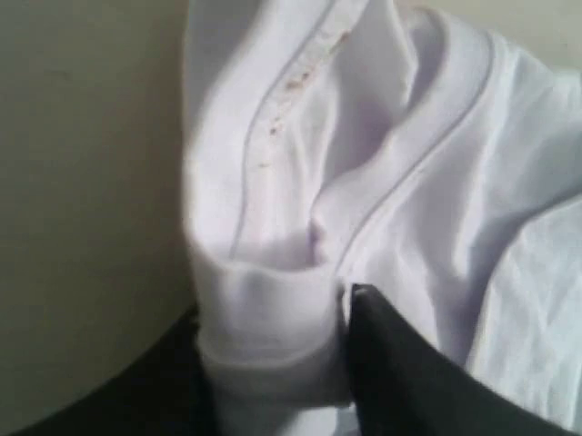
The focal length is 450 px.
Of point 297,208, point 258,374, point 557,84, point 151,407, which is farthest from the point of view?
point 557,84

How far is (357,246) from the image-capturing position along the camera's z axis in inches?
4.87

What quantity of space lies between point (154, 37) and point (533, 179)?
12.9 cm

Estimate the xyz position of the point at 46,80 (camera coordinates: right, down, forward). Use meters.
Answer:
(-0.055, -0.026, 0.102)

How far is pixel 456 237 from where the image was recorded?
14.4cm

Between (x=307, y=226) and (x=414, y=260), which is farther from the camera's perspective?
(x=414, y=260)

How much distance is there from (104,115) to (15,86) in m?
0.019

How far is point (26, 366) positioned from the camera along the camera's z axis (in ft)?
0.350

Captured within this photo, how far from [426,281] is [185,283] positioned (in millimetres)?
77

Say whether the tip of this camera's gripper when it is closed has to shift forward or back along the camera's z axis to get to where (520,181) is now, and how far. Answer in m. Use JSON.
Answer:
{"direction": "forward", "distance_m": 0.033}

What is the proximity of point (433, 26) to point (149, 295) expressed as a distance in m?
0.100

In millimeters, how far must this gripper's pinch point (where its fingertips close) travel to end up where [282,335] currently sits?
36

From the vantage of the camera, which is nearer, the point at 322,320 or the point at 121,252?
the point at 322,320

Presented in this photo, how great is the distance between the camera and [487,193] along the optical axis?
148 mm

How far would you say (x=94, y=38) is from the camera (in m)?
0.105

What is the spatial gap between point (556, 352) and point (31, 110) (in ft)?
0.647

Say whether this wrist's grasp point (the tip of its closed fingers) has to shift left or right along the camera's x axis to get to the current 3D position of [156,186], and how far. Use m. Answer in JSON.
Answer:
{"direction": "left", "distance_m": 0.036}

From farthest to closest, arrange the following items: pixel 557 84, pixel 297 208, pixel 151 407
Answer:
pixel 557 84, pixel 297 208, pixel 151 407

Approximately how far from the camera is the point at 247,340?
84mm

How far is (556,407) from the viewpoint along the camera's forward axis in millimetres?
181

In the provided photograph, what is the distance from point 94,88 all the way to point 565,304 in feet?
0.601

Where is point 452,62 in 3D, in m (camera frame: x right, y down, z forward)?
(0.041, -0.034, 0.114)

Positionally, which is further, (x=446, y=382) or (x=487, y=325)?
(x=487, y=325)

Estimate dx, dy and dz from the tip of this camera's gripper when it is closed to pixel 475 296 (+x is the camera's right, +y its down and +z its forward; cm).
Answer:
(6.3, 0.2, 3.7)

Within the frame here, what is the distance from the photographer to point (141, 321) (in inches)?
4.65

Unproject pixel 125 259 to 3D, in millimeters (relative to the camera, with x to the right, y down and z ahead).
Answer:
(-42, 16, 115)

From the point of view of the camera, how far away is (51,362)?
4.30 inches
